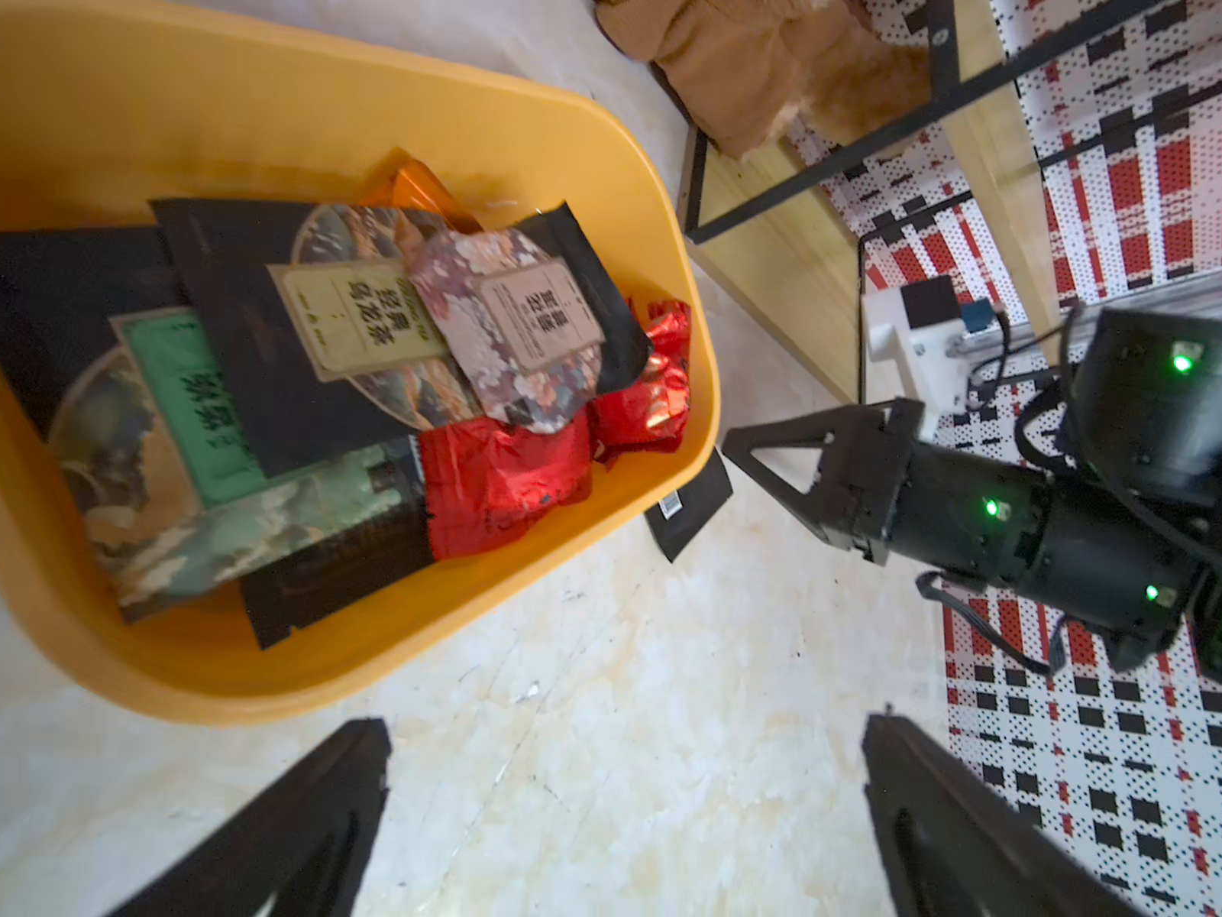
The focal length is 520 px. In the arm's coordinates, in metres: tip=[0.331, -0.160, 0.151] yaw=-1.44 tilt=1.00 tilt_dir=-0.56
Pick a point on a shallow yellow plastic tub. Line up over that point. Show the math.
Shallow yellow plastic tub: at (58, 112)
Where the gripper would land: (357, 666)
Error right in the image ≈ -0.099 m
Error up in the image ≈ 0.137 m
Image right, in the arm's axes = (cos(yaw), sin(yaw)) = (cos(-1.44), sin(-1.44)) = (0.130, -0.991)
Image up, in the arm's axes = (-sin(yaw), cos(yaw)) = (0.991, 0.130)
Move = error right × image right + error up × image up = -0.099 × (0.130, -0.991) + 0.137 × (0.991, 0.130) = (0.123, 0.116) m
New position = tip + move = (0.331, -0.160) + (0.123, 0.116) = (0.454, -0.044) m
Distance to move = √(0.123² + 0.116²) = 0.169 m
Lined up before the move (within 0.02 m)? 0.169 ≥ 0.02, so no
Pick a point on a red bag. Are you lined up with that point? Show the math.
Red bag: at (501, 472)
Where the gripper would land: (357, 666)
Error right in the image ≈ 0.025 m
Error up in the image ≈ 0.064 m
Image right, in the arm's axes = (cos(yaw), sin(yaw)) = (cos(-1.44), sin(-1.44)) = (0.130, -0.991)
Image up, in the arm's axes = (-sin(yaw), cos(yaw)) = (0.991, 0.130)
Move = error right × image right + error up × image up = 0.025 × (0.130, -0.991) + 0.064 × (0.991, 0.130) = (0.067, -0.016) m
New position = tip + move = (0.331, -0.160) + (0.067, -0.016) = (0.398, -0.176) m
Distance to move = √(0.067² + (-0.016)²) = 0.069 m
Lined up (within 0.02 m)? 0.069 ≥ 0.02, so no
